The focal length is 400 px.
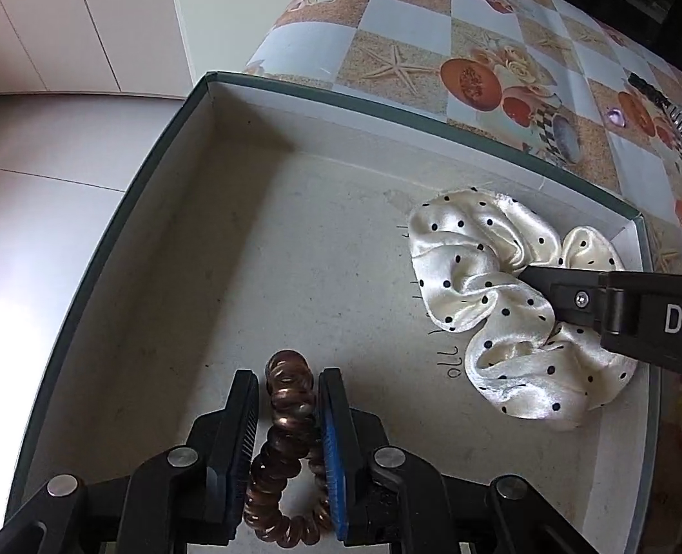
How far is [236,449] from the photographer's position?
0.08 m

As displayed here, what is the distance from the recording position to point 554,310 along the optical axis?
11.8 centimetres

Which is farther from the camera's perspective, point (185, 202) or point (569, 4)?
point (569, 4)

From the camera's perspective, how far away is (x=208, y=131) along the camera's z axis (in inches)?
6.16

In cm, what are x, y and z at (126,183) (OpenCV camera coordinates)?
(-49.4, -22.1, 81.2)

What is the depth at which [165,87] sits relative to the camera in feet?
2.66

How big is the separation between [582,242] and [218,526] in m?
0.14

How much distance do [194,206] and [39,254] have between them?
85.4cm

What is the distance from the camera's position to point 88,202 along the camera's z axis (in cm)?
78.8

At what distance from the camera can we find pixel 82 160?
82.7 centimetres

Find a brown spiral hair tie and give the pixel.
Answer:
[286,406]

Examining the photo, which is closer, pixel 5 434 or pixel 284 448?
pixel 284 448

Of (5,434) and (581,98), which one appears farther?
(5,434)

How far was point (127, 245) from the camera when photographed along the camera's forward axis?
120 mm

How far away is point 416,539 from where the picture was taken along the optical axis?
5.4 centimetres

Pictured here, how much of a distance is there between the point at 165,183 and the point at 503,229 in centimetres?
13.0

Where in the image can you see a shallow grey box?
(131, 200)

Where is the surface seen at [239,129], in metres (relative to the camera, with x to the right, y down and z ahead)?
(-0.044, -0.066, 0.166)

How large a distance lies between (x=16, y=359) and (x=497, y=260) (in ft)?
3.00
